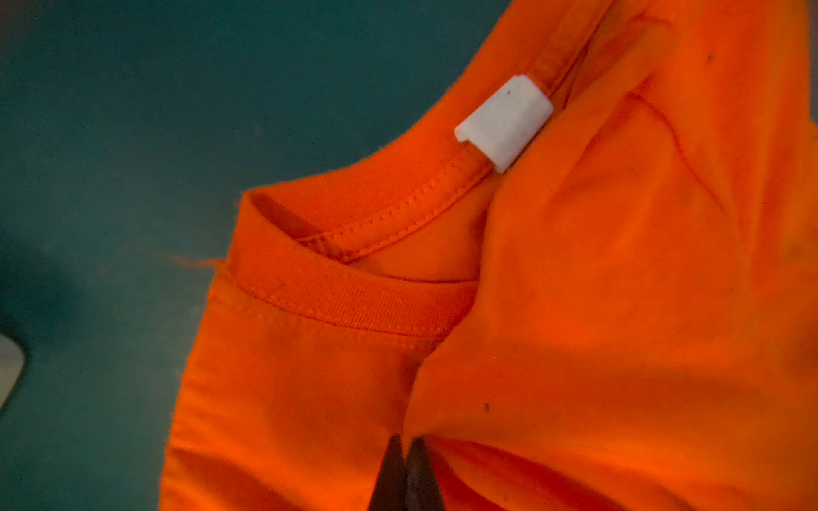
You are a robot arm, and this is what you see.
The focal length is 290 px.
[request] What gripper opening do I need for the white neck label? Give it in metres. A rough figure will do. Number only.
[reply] 0.02
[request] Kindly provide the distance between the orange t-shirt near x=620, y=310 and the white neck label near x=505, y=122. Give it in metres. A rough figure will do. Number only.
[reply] 0.08
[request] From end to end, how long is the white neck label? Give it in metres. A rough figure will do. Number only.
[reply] 0.03
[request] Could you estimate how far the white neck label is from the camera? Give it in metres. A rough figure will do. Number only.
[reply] 0.10
